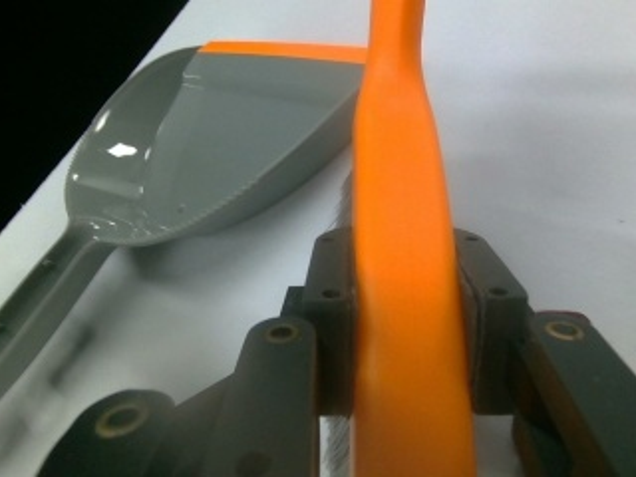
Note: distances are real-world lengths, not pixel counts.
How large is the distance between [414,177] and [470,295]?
2.4 cm

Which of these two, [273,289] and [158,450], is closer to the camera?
[158,450]

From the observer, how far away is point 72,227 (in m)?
0.208

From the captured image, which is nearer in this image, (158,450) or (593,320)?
(158,450)

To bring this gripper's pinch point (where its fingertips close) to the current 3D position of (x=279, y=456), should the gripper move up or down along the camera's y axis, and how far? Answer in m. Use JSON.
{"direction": "down", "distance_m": 0.017}

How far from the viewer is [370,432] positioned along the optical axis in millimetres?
70

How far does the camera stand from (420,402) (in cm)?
7.1

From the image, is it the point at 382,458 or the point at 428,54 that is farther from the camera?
the point at 428,54

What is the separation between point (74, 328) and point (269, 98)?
0.529 feet

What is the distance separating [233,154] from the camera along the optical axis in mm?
237

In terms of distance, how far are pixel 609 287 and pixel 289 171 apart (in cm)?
12.3

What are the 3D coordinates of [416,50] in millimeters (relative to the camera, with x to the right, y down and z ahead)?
(21, -41, 92)

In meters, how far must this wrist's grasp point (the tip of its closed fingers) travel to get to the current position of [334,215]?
0.073

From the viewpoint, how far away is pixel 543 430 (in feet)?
0.199

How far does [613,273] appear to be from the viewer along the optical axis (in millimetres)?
116

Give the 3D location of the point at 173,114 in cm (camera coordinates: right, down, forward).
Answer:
(-9.2, -8.0, 28.7)

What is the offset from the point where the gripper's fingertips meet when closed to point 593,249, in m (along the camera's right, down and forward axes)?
(0.063, -0.003, 0.011)

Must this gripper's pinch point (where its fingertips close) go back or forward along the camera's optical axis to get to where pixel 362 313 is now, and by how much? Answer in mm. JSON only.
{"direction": "back", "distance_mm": 32}

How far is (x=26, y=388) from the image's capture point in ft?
0.775

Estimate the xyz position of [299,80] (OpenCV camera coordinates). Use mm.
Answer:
(-10, -85, 233)

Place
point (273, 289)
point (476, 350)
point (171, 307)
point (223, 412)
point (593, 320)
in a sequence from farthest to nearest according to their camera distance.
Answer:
point (171, 307), point (273, 289), point (593, 320), point (476, 350), point (223, 412)

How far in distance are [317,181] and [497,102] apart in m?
0.083

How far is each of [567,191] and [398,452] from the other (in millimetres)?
108

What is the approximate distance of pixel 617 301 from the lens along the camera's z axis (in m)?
0.112

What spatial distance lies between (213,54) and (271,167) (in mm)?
162

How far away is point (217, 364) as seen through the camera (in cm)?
17.7

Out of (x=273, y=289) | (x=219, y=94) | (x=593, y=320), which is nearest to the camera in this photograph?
(x=593, y=320)
